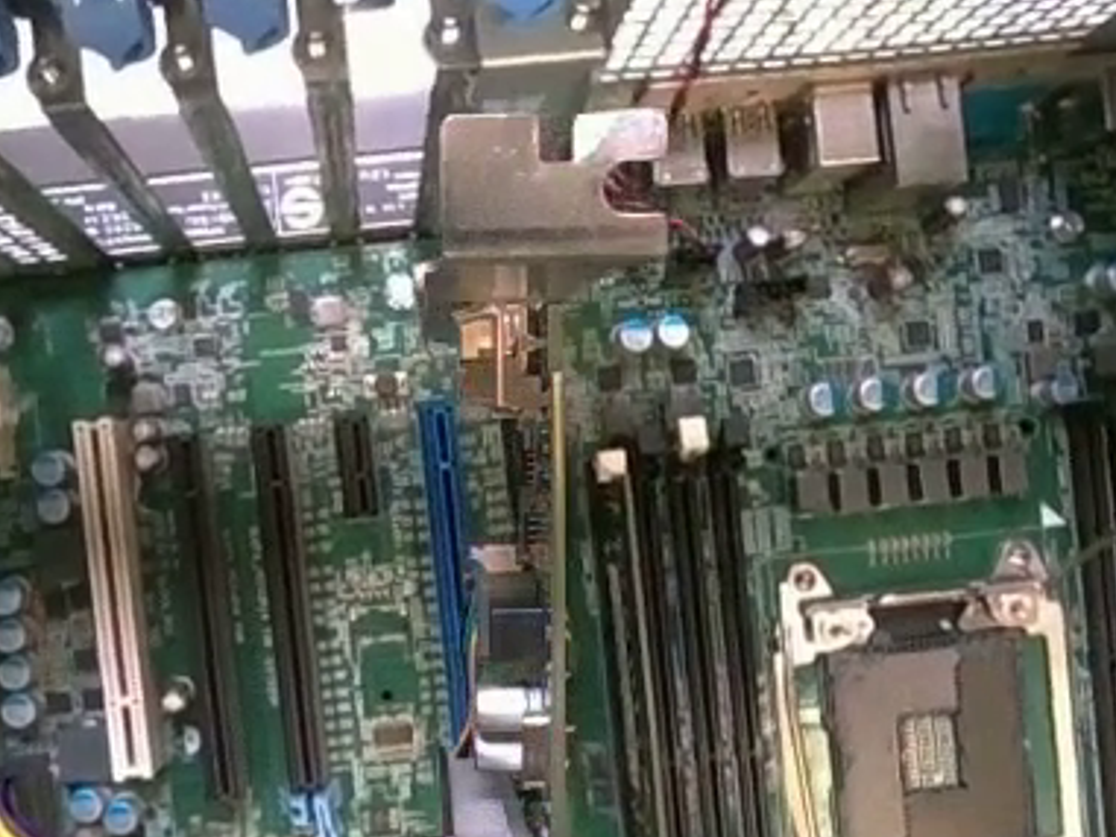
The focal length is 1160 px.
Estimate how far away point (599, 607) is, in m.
0.287
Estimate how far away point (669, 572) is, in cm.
28.6
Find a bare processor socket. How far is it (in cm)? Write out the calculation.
Location: (932, 730)
Edges: (787, 761), (1072, 728)
Apparent span = √((1072 - 787)² + (761 - 728)²) = 287 px
Real span ≈ 7.5 cm
Distance from the camera = focal length · real span / apparent span = 1160 · 7.5 / 287 = 30.3 cm
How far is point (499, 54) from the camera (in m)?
0.176
